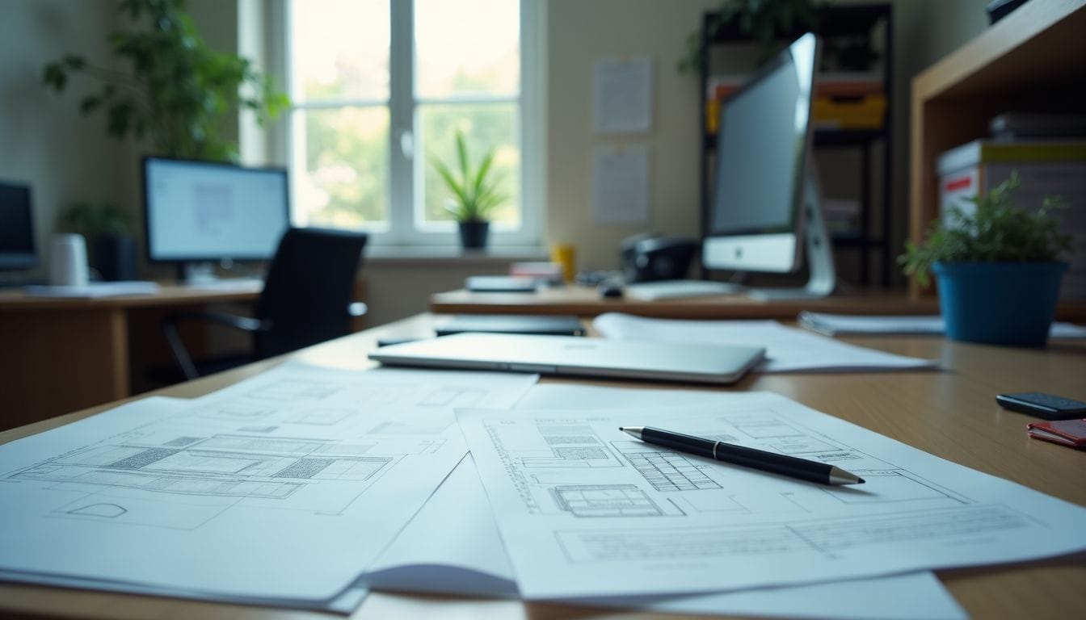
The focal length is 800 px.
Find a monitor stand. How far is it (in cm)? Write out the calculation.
Position in the image: (812, 254)
Edge pixels: (798, 299), (812, 173)
Size in the image = sqrt((812 - 798)^2 + (299 - 173)^2) = 127 px
Real size ≈ 21.2 cm
Distance = focal length * real size / size in the image = 800 * 21.2 / 127 = 133.5 cm
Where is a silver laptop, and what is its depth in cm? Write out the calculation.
Position in the image: (578, 356)
Edge pixels: (372, 353), (757, 362)
Size in the image = sqrt((757 - 372)^2 + (362 - 353)^2) = 385 px
Real size ≈ 34.9 cm
Distance = focal length * real size / size in the image = 800 * 34.9 / 385 = 72.5 cm
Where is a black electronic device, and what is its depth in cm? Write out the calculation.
Position in the image: (513, 324)
Edge pixels: (435, 328), (583, 326)
Size in the image = sqrt((583 - 435)^2 + (328 - 326)^2) = 148 px
Real size ≈ 17.4 cm
Distance = focal length * real size / size in the image = 800 * 17.4 / 148 = 94.1 cm
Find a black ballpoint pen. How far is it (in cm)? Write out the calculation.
Position in the image: (747, 457)
Edge pixels: (618, 429), (861, 483)
Size in the image = sqrt((861 - 618)^2 + (483 - 429)^2) = 249 px
Real size ≈ 14.0 cm
Distance = focal length * real size / size in the image = 800 * 14.0 / 249 = 45.0 cm
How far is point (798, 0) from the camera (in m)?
1.741
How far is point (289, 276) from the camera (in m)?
1.660
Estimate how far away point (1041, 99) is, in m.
1.217
